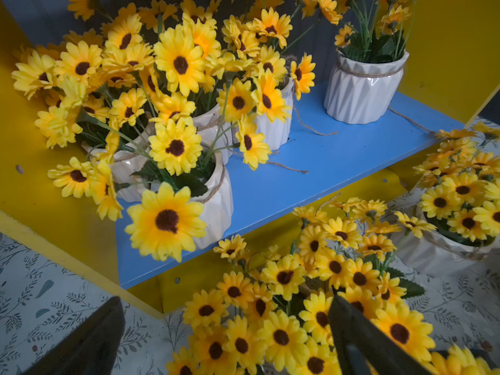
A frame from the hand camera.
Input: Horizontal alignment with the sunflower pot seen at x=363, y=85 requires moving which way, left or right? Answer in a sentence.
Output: In this image, the sunflower pot seen at x=363, y=85 sits on the gripper's right.
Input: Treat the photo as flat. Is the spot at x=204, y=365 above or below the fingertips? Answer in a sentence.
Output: The spot at x=204, y=365 appears below the fingertips in the photo.
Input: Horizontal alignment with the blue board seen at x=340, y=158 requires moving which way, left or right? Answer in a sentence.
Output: In this image, the blue board seen at x=340, y=158 sits on the gripper's right.
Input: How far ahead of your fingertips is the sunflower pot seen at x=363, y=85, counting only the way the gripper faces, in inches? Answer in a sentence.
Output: The remaining forward travel before the fingers are even with the sunflower pot seen at x=363, y=85 is 9.8 in.
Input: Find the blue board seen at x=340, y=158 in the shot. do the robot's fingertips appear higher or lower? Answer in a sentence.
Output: The robot's fingertips are lower in the shot.
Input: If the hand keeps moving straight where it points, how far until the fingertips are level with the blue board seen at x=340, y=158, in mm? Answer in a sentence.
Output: The forward distance from the fingertips along the tool axis to the blue board seen at x=340, y=158 is 210 mm.
